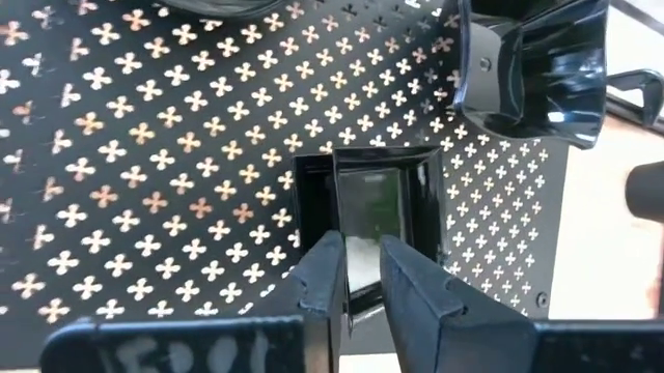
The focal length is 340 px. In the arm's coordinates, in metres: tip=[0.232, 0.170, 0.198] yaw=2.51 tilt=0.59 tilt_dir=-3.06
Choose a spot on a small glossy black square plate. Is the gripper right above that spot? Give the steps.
Small glossy black square plate: pixel (365, 224)
Going straight down, the gripper lands at: (319, 236)
Gap right in the picture ~ 0.021 m
Gap up in the picture ~ 0.005 m
Picture right, in the arm's axes = (cos(yaw), sin(yaw)) = (cos(2.51), sin(2.51)) = (-0.807, 0.590)
Picture up, in the arm's axes = (-sin(yaw), cos(yaw)) = (-0.590, -0.807)
Move = gap right * picture right + gap up * picture up = 0.021 * (-0.807, 0.590) + 0.005 * (-0.590, -0.807) = (-0.020, 0.008) m
New position = tip + move = (0.232, 0.170) + (-0.020, 0.008) = (0.212, 0.178) m
Length of the move = sqrt((-0.020)**2 + 0.008**2) = 0.022 m
Lined up (within 0.02 m)? 0.022 >= 0.02, so no
